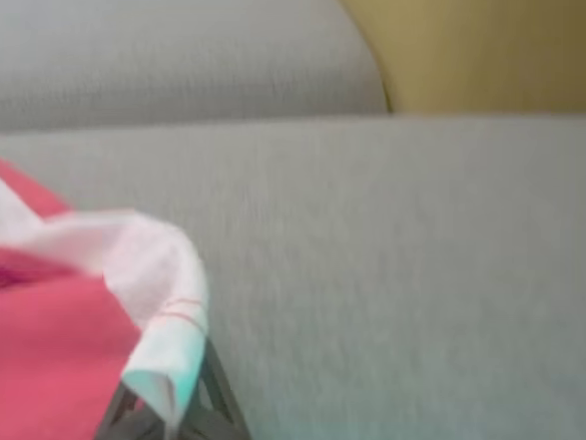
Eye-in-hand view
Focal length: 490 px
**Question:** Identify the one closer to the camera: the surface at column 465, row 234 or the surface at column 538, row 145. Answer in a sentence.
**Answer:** In the comparison between the surface at column 465, row 234 and the surface at column 538, row 145, the closer to the camera is the surface at column 465, row 234.

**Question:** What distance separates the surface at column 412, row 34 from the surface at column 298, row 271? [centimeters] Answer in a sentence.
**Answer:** As the crow flies, the surface at column 412, row 34 to the surface at column 298, row 271 is 38.9 cm.

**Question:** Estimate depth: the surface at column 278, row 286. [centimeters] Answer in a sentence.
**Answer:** Measured from the camera, the surface at column 278, row 286 is 16.8 cm away.

